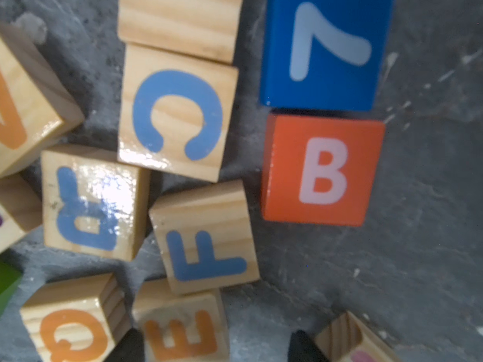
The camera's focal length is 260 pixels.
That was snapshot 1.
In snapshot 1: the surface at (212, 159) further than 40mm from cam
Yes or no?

yes

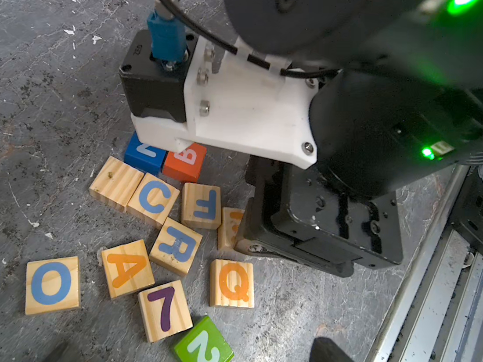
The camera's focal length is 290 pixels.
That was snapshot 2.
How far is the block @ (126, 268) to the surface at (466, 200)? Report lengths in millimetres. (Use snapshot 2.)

352mm

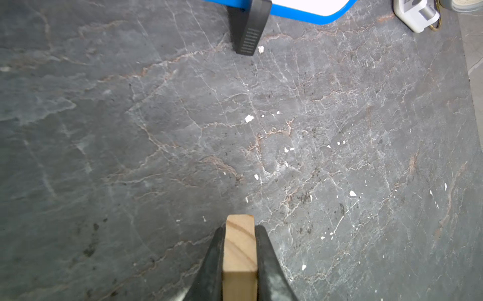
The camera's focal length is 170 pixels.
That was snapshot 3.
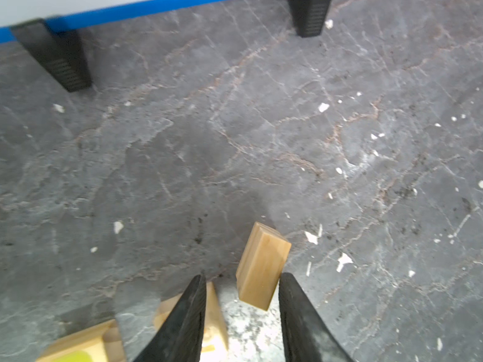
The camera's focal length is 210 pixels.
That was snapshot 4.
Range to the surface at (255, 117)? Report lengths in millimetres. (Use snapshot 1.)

85mm

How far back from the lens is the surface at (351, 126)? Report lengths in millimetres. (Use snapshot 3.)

162mm

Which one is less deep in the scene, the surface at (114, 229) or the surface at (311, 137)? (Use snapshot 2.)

the surface at (311, 137)

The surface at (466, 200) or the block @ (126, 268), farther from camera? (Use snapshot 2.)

the surface at (466, 200)

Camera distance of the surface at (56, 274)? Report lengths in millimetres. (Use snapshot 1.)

96mm

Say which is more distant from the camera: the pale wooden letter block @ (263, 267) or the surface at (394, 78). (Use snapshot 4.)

the surface at (394, 78)

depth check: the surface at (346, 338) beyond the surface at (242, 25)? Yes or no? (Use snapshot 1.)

yes

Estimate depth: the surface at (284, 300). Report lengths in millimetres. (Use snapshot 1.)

105mm

